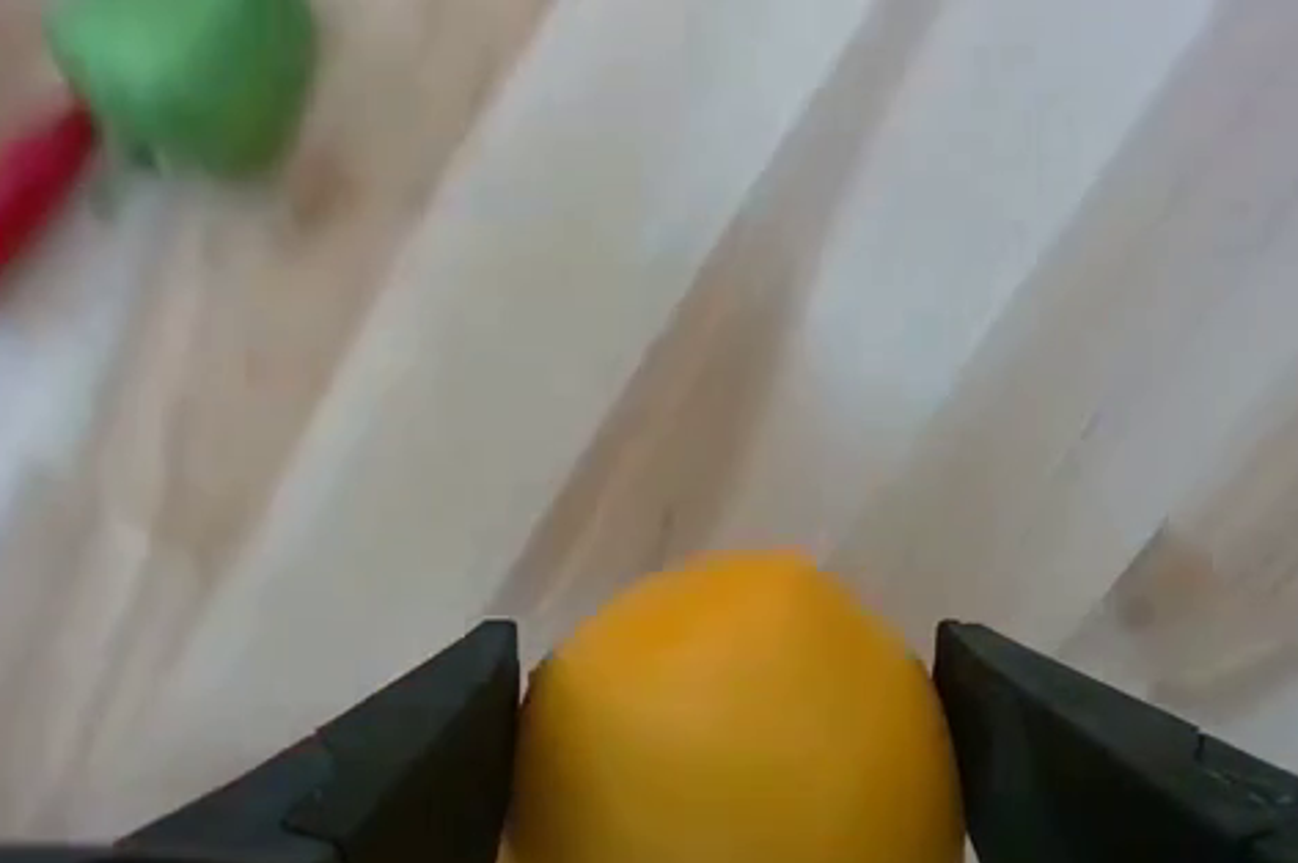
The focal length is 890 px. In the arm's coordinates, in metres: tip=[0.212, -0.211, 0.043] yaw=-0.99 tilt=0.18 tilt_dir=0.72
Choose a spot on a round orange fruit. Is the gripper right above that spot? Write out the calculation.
Round orange fruit: at (730, 784)
Going straight down, the gripper lands at: (731, 657)
Gap right in the picture ≈ -0.001 m
Gap up in the picture ≈ -0.004 m
Picture right, in the arm's axes = (cos(yaw), sin(yaw)) = (cos(-0.99), sin(-0.99)) = (0.549, -0.836)
Picture up, in the arm's axes = (-sin(yaw), cos(yaw)) = (0.836, 0.549)
Move = gap right · picture right + gap up · picture up = -0.001 · (0.549, -0.836) + (-0.004) · (0.836, 0.549) = (-0.004, -0.001) m
Target = tip + move = (0.212, -0.211) + (-0.004, -0.001) = (0.208, -0.212) m
Length of the move = √((-0.004)² + (-0.001)²) = 0.004 m
Lined up (within 0.02 m)? 0.004 < 0.02, so yes
